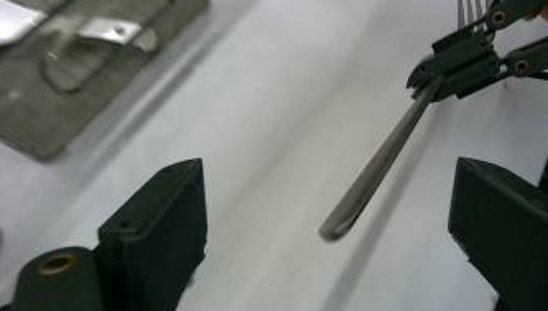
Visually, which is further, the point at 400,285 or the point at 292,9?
the point at 292,9

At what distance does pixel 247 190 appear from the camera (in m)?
0.210

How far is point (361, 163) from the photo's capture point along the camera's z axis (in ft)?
0.719

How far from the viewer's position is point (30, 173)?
206mm

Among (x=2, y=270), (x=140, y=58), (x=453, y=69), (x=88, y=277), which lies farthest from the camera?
(x=140, y=58)

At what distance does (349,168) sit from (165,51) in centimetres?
14.0

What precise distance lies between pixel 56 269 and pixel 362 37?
0.782 ft

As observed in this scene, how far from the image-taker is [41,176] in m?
0.206

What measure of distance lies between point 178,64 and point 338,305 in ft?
0.574

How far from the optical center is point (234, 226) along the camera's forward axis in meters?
0.202

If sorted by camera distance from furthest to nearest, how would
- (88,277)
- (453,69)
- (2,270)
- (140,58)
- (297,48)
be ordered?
(297,48), (140,58), (2,270), (453,69), (88,277)

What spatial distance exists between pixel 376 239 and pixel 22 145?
0.626 ft

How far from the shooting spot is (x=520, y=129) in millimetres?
234

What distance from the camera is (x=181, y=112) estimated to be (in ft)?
0.736

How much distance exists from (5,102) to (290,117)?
0.141 metres

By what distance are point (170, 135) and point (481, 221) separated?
0.177 m

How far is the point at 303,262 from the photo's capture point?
0.197 m

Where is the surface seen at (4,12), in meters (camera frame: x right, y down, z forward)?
(-0.158, -0.084, 0.221)

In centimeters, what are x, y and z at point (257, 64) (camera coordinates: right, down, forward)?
(-1.0, -6.0, 23.9)

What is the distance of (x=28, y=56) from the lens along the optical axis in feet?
0.504

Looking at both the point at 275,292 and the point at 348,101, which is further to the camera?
the point at 348,101

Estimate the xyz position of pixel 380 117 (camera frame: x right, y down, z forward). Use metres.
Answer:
(0.071, -0.025, 0.231)
